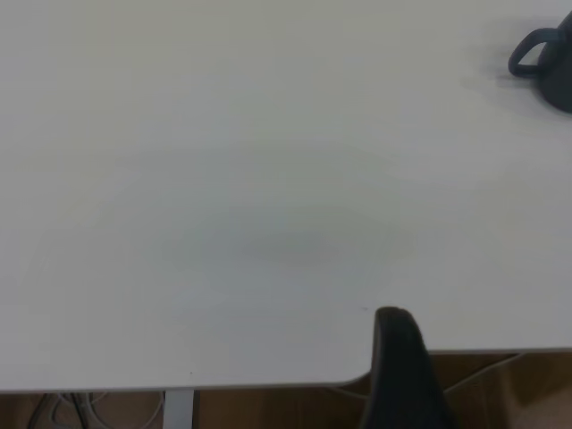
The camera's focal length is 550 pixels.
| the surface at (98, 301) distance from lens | 47 cm |
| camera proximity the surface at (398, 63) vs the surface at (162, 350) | The surface at (162, 350) |
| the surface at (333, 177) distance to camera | 53 cm |
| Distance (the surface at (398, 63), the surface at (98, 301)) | 38 cm |
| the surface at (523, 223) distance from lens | 51 cm |
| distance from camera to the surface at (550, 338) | 47 cm |
